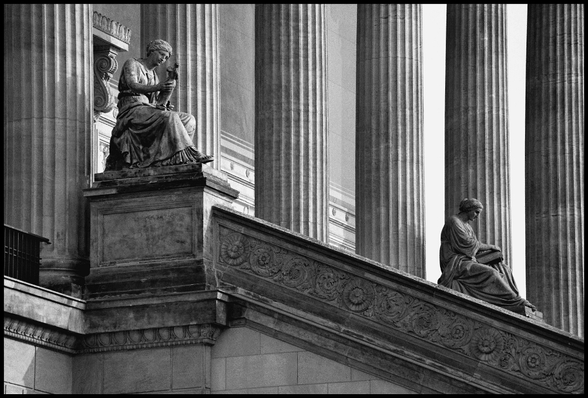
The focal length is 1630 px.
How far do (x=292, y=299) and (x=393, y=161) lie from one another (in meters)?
19.6

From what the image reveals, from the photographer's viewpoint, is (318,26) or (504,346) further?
(318,26)

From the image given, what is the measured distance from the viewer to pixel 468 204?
5006 cm

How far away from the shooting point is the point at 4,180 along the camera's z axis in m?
39.5

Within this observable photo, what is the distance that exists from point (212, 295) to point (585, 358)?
836 cm

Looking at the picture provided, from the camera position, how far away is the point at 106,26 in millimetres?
62938

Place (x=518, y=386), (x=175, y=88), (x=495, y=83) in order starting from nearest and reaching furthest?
(x=518, y=386)
(x=175, y=88)
(x=495, y=83)

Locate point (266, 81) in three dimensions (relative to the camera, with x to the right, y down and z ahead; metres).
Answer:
(-0.94, -3.94, 54.59)

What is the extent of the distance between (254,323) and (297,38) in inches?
784

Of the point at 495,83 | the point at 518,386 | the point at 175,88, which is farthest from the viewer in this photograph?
the point at 495,83

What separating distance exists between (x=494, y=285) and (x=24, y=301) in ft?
56.9

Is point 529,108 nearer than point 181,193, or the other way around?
point 181,193

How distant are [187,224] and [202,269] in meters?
1.17

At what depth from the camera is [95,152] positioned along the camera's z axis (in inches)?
2549

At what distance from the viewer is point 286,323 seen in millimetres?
36281

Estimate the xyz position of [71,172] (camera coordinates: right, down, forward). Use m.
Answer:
(-5.33, -0.63, 39.16)

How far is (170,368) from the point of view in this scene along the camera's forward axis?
120 feet

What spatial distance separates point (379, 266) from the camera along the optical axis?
122 feet

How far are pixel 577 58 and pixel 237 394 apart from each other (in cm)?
2797

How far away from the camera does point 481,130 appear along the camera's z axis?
58250 mm

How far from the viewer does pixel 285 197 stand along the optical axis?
53562 mm

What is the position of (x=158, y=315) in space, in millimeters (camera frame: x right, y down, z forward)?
(-3037, 2611, 36625)

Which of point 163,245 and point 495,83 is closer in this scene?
point 163,245
